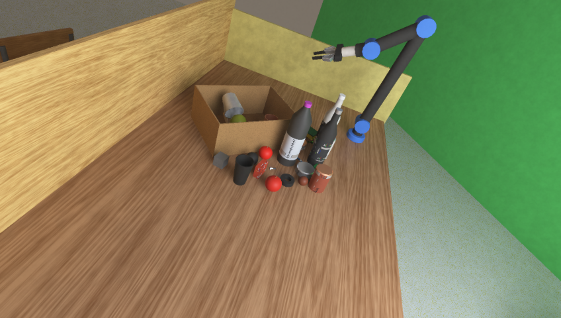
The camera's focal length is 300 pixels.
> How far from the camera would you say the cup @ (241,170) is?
The cup @ (241,170) appears at a camera distance of 113 cm.
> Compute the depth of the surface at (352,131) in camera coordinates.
Along the camera's viewing axis, the surface at (352,131) is 171 cm out.
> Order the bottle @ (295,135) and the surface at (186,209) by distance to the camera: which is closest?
Between the bottle @ (295,135) and the surface at (186,209), the lens is nearest to the surface at (186,209).
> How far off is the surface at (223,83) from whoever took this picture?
The depth of the surface at (223,83) is 179 cm.
